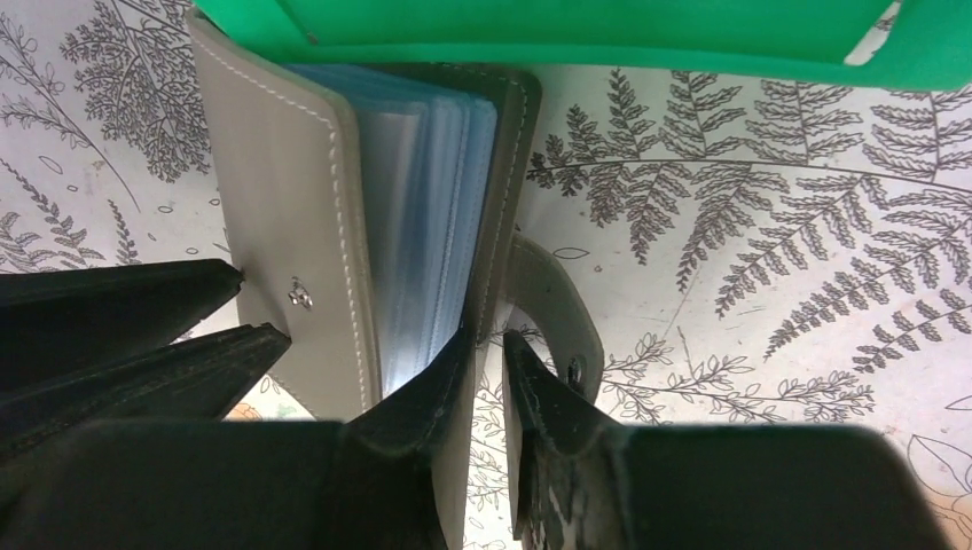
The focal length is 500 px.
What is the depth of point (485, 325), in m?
0.143
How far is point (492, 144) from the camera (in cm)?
11.0
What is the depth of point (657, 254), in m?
0.128
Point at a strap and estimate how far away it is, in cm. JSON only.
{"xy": [541, 291], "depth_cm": 13.7}
